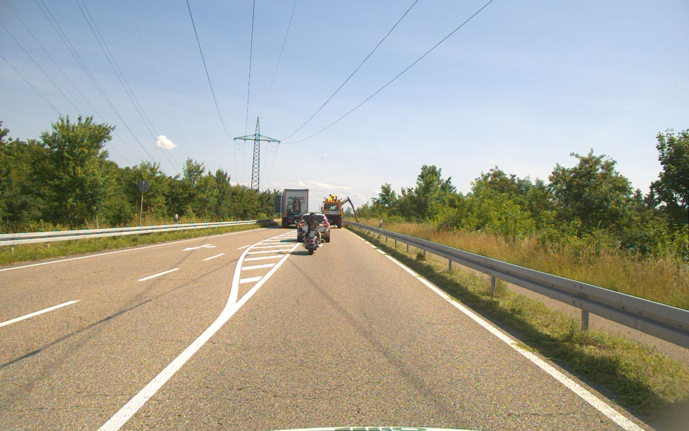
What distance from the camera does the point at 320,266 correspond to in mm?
17102

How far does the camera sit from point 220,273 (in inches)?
580

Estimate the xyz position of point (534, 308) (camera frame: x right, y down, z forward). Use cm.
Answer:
(299, 149, 941)

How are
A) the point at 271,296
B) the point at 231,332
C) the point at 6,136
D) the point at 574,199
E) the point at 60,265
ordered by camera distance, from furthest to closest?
the point at 574,199, the point at 6,136, the point at 60,265, the point at 271,296, the point at 231,332

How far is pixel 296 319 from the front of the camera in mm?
8767

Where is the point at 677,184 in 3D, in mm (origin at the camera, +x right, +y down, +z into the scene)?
(14279, -1134, 25251)

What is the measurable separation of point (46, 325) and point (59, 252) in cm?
1201

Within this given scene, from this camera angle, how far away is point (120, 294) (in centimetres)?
1072

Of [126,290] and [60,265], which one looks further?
[60,265]

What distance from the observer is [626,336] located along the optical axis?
775 cm

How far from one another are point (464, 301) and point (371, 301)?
1.72 metres

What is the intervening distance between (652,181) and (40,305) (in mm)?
26954

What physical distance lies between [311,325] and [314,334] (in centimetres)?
57

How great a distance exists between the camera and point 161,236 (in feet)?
96.4

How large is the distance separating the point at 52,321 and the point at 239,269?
787 cm

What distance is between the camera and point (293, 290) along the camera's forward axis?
1183cm

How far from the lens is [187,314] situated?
28.9 feet

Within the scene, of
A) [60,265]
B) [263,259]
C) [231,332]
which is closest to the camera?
[231,332]

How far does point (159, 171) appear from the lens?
171 feet

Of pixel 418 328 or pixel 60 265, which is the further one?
pixel 60 265

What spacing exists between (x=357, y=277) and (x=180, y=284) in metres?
4.33

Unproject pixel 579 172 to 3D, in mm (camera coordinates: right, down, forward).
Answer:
(12901, -2112, 32637)

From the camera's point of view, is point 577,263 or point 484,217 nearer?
point 577,263
